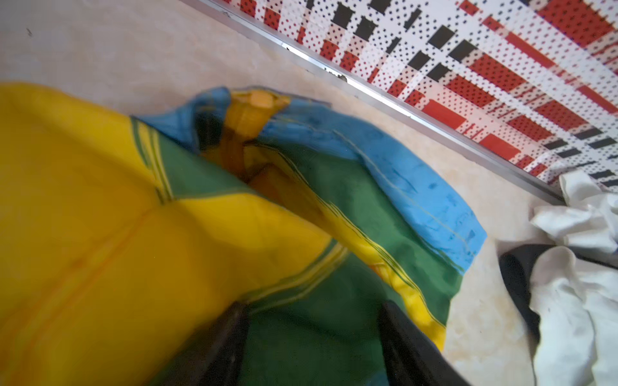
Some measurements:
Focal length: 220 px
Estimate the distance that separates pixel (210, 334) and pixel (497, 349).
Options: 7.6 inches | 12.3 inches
12.3 inches
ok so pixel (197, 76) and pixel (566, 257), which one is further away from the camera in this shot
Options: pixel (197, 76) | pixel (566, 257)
pixel (566, 257)
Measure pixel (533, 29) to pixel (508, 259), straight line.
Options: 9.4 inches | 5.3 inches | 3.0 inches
9.4 inches
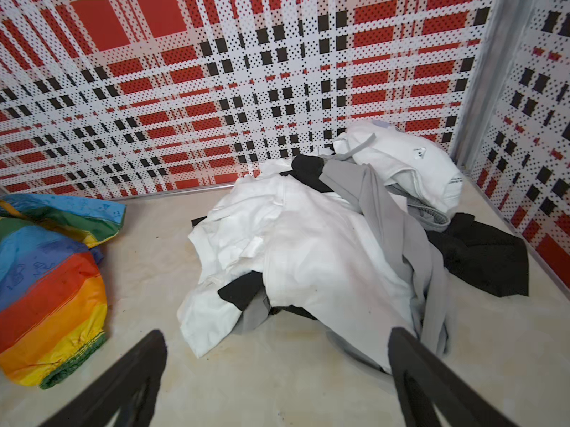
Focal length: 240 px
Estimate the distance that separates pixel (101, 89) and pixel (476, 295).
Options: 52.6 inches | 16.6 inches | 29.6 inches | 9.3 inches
29.6 inches
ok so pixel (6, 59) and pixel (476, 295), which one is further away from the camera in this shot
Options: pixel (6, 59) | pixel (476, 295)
pixel (6, 59)
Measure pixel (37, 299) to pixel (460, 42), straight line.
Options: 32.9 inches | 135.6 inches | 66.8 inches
32.9 inches
